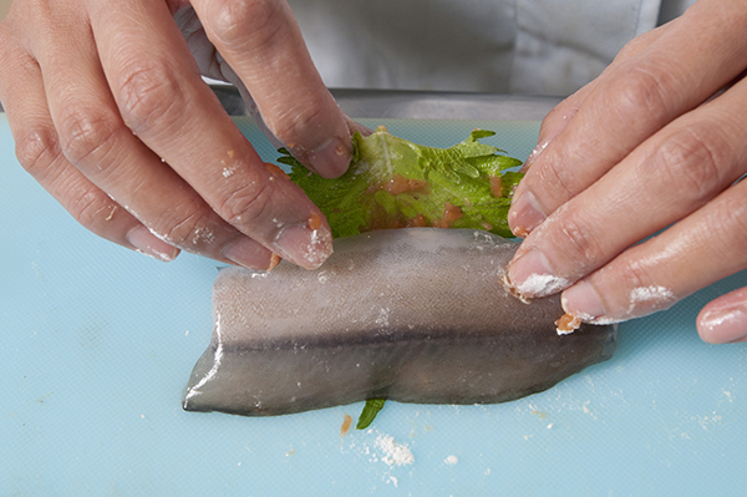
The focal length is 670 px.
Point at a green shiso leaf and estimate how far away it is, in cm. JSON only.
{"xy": [412, 192], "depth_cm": 17.0}
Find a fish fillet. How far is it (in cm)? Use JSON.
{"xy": [385, 329], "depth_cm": 15.6}
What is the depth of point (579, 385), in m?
0.170
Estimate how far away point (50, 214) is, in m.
0.200
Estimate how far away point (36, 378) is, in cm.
17.2
